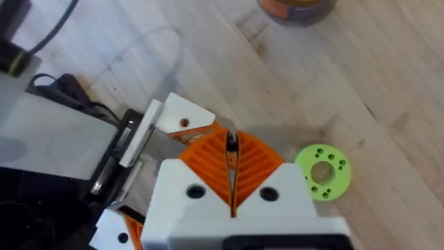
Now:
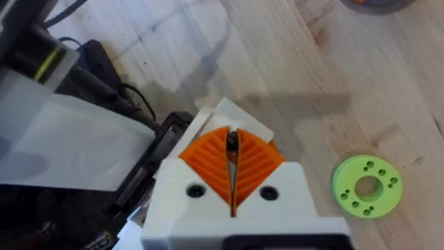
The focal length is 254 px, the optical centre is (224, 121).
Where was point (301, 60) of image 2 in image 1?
[248, 70]
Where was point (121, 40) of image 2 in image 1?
[92, 71]
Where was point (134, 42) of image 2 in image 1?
[103, 71]
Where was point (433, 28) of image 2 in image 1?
[349, 33]
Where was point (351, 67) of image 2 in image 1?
[290, 71]
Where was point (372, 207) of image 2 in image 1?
[329, 190]
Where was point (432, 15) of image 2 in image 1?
[346, 23]
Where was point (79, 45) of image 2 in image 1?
[54, 80]
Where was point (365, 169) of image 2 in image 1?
[316, 156]
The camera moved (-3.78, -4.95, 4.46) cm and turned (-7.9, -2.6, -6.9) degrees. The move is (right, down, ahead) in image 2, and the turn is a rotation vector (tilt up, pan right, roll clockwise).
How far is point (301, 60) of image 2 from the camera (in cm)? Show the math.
In image 1: (248, 70)
Lens distortion: small
Corrected for the turn = (248, 70) rotated by (7.9, 2.6, 6.9) degrees = (269, 36)
Parallax in x = 269 - 301 = -32 px
Pixels from centre = 269 - 224 = 45 px
Depth = (focal length * move right - pixels from centre * move ahead) / parallax = (254 * (-3.78) - 45 * 4.46) / (-32) = (-960.12 - 200.7) / (-32) = -1160.82 / (-32) = 36.3 cm
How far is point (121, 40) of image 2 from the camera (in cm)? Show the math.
In image 1: (92, 71)
Lens distortion: small
Corrected for the turn = (92, 71) rotated by (7.9, 2.6, 6.9) degrees = (110, 20)
Parallax in y = 20 - 40 = -20 px
Pixels from centre = 20 - 121 = -101 px
Depth = (focal length * move down - pixels from centre * move ahead) / parallax = (254 * (-4.95) - (-101) * 4.46) / (-20) = (-1257.3 - (-450.46)) / (-20) = -806.84 / (-20) = 40.3 cm
